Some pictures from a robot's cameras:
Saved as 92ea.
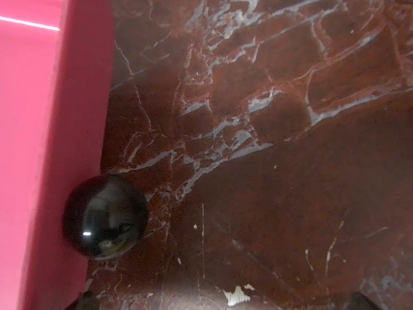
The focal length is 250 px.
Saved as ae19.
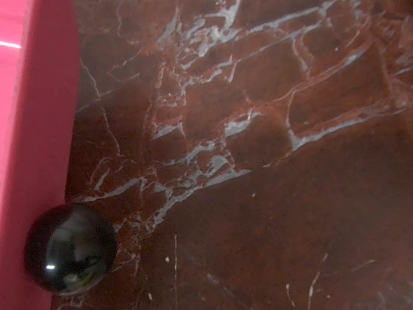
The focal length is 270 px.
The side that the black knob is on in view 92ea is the left.
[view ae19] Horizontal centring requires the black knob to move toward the right.
